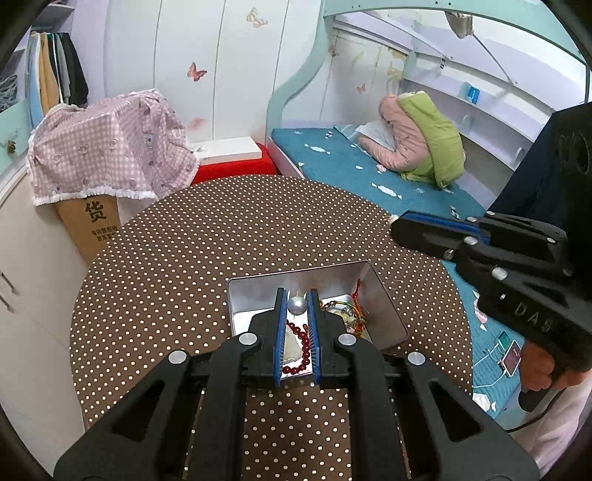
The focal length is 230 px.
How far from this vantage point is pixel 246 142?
138.0 cm

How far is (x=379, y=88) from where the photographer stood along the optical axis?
150.3cm

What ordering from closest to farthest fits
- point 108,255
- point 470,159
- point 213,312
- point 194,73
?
point 213,312
point 108,255
point 194,73
point 470,159

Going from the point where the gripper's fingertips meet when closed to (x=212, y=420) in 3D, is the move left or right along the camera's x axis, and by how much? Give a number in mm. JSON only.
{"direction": "left", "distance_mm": 21}

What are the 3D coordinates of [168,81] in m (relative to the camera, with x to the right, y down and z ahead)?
(-0.779, -0.953, 0.969)

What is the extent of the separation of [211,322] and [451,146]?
1.454 meters

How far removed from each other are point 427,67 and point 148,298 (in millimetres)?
2201

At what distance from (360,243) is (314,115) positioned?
59.25 inches

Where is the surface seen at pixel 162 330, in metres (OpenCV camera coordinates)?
(-0.146, 0.101, 0.203)

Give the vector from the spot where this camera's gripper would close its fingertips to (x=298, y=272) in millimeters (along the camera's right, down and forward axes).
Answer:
(3, -3, 80)

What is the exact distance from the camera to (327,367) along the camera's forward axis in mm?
70

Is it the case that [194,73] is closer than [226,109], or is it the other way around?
[194,73]

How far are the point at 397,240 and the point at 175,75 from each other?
4.975 ft

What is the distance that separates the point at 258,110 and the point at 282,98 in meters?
0.189

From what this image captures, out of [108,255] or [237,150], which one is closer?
[108,255]

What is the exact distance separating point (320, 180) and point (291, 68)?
2.930 ft

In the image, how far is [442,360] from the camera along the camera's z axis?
0.209 m

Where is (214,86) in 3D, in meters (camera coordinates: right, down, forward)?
(-0.518, -0.954, 1.129)

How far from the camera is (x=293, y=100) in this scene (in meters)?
1.390

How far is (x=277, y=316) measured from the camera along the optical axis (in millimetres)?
98

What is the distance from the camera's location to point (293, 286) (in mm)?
222

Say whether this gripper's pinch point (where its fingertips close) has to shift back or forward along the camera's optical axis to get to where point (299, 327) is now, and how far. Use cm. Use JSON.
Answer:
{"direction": "forward", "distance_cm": 10.0}

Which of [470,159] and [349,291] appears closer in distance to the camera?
[349,291]

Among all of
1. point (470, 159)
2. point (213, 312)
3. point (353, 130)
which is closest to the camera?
point (213, 312)

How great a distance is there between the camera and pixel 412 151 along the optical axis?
1.111m

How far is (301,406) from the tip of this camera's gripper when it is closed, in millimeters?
130

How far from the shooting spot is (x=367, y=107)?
1.606m
